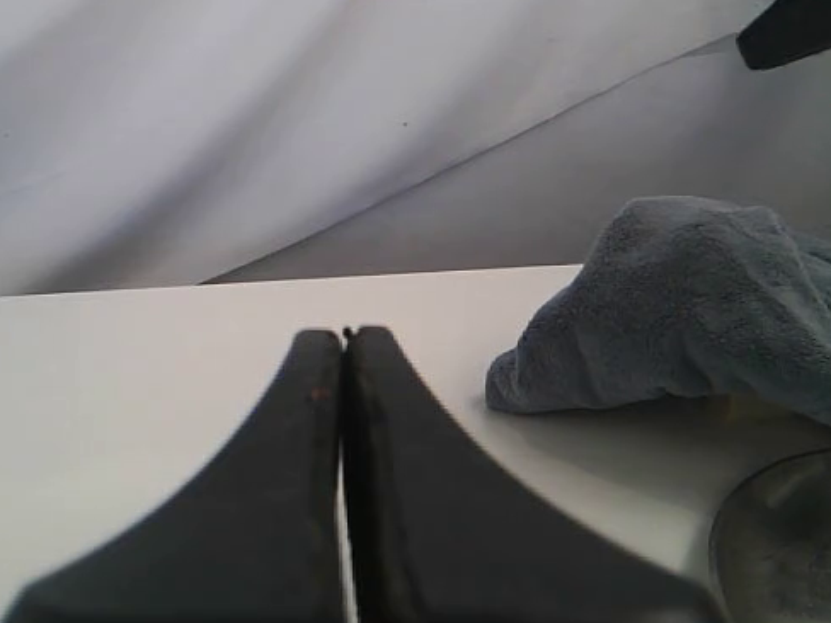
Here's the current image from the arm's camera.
How far is the towel near [705, 314] from the end of the gripper fingers? Report lengths in cm.
Answer: 24.5 cm.
